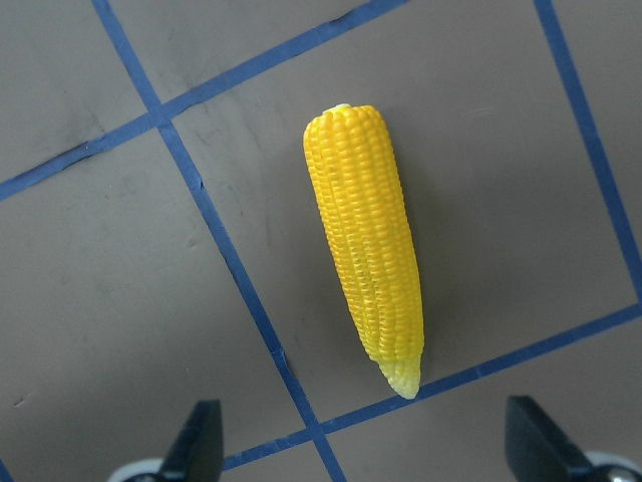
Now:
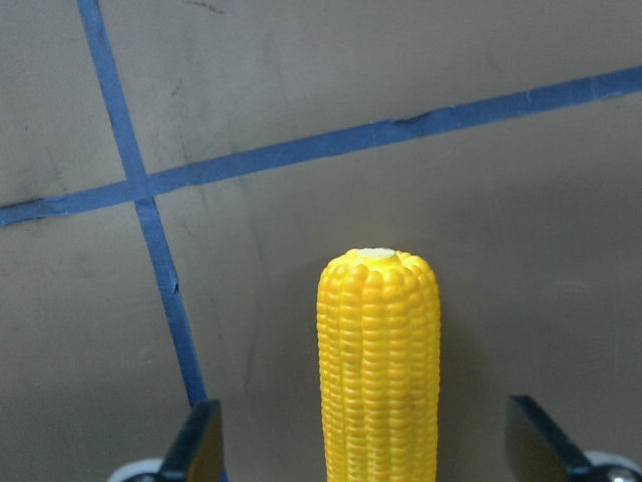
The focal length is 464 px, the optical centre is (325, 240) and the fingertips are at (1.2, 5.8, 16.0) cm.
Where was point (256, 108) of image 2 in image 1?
[230, 36]
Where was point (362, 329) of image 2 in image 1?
[338, 152]
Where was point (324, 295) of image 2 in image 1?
[308, 143]
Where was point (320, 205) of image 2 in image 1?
[292, 95]
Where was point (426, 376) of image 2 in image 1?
[389, 180]
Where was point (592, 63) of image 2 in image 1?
out of view
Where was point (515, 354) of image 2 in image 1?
[455, 172]
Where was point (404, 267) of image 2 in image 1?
[357, 107]
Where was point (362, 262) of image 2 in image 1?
[328, 111]
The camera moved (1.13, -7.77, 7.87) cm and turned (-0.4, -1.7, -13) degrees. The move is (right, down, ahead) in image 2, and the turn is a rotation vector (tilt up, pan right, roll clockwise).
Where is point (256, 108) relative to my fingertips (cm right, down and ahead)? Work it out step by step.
Match in image 1: (230, 36)
Lens distortion: small
Corrected for the turn = (230, 36) rotated by (0.4, 1.7, 13) degrees = (292, 18)
Parallax in y = 18 - 108 = -90 px
Pixels from centre = 18 - 240 = -222 px
Depth = (focal length · move down - pixels from centre · move ahead) / parallax = (464 · (-7.77) - (-222) · 7.87) / (-90) = (-3605.28 - (-1747.14)) / (-90) = -1858.14 / (-90) = 20.6 cm
Right of the camera = (x - centre x) · depth / focal length = (256 - 325) · 20.6 / 464 = -3.1 cm
Down from the camera = (y - centre y) · depth / focal length = (108 - 240) · 20.6 / 464 = -5.9 cm
Offset = (right, down, depth) - fingertips = (-3.1, -5.9, 20.6) - (1.2, 5.8, 16.0) = (-4.3, -11.7, 4.6) cm
Between the fingers? no
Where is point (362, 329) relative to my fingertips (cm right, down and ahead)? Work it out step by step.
Match in image 1: (338, 152)
Lens distortion: small
Corrected for the turn = (338, 152) rotated by (0.4, 1.7, 13) degrees = (372, 155)
Parallax in y = 155 - 329 = -174 px
Pixels from centre = 155 - 240 = -85 px
Depth = (focal length · move down - pixels from centre · move ahead) / parallax = (464 · (-7.77) - (-85) · 7.87) / (-174) = (-3605.28 - (-668.95)) / (-174) = -2936.33 / (-174) = 16.9 cm
Right of the camera = (x - centre x) · depth / focal length = (362 - 325) · 16.9 / 464 = 1.3 cm
Down from the camera = (y - centre y) · depth / focal length = (329 - 240) · 16.9 / 464 = 3.2 cm
Offset = (right, down, depth) - fingertips = (1.3, 3.2, 16.9) - (1.2, 5.8, 16.0) = (0.1, -2.6, 0.9) cm
Between the fingers? no
